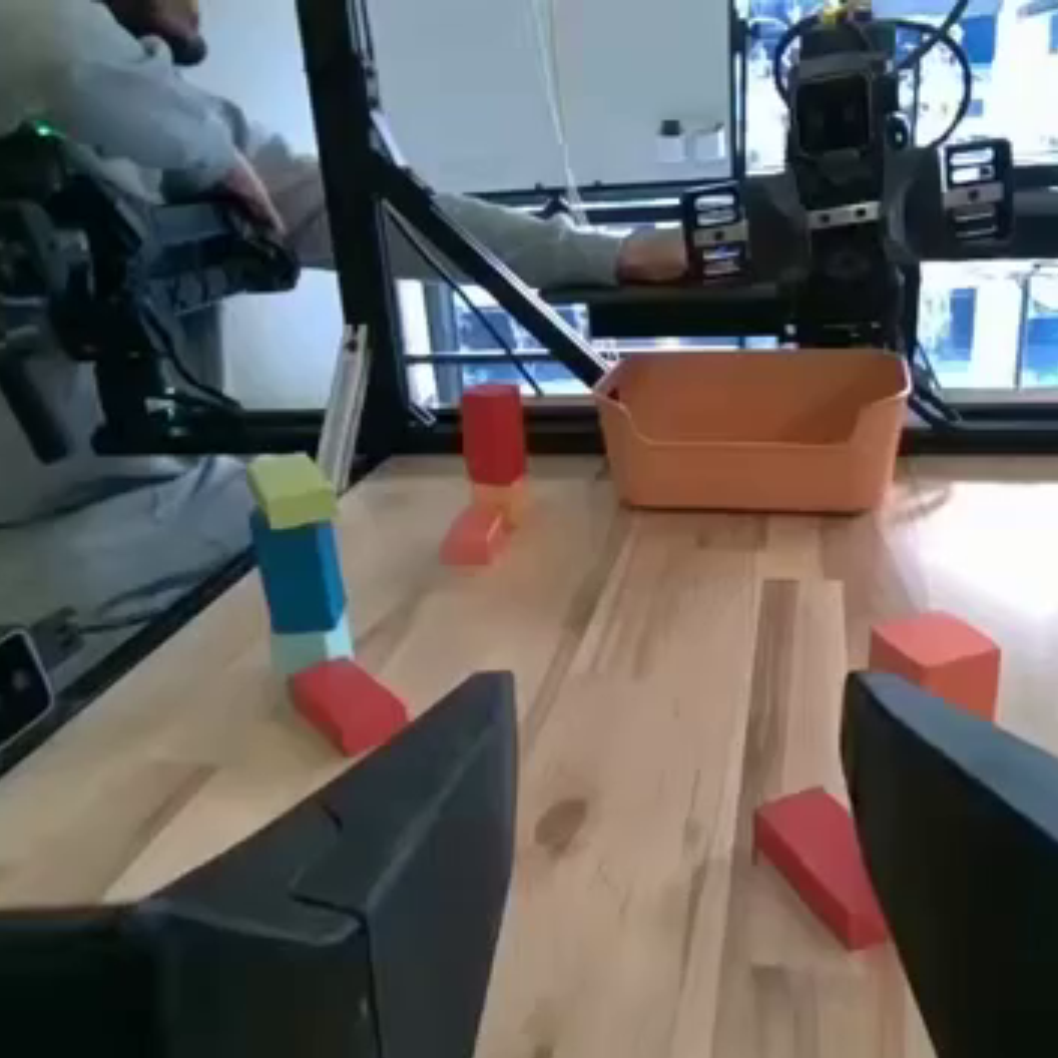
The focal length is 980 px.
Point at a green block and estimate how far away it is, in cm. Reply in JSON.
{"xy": [293, 491], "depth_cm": 42.0}
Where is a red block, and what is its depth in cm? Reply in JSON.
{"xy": [807, 831], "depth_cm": 33.8}
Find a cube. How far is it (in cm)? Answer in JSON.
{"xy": [299, 566], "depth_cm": 44.6}
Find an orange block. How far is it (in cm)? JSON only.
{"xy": [933, 650], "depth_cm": 31.1}
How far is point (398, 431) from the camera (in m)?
0.81
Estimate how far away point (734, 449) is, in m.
0.62
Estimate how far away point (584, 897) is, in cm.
33.6
